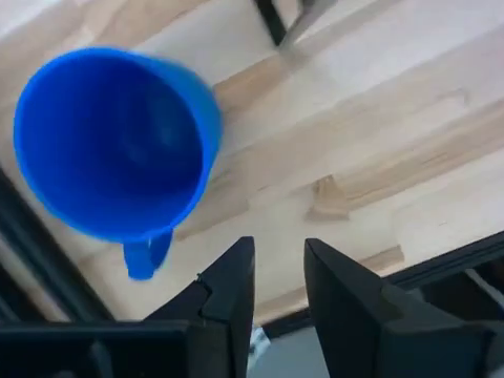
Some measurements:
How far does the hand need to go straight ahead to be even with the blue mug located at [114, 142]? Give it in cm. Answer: Around 13.4 centimetres forward.
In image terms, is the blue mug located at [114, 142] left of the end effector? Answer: yes
